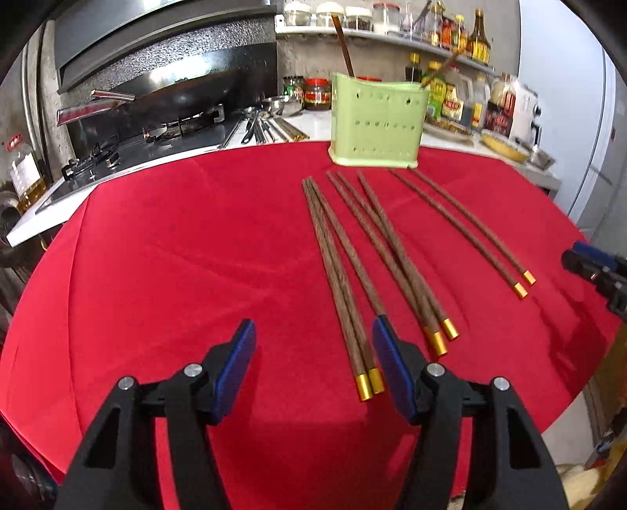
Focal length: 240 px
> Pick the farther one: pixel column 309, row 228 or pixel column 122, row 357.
Pixel column 309, row 228
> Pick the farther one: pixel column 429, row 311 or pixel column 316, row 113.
Pixel column 316, row 113
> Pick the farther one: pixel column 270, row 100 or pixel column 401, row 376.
Pixel column 270, row 100
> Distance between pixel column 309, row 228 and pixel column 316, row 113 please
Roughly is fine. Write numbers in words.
Fifty-nine centimetres
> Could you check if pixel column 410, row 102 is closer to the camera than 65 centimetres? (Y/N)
Y
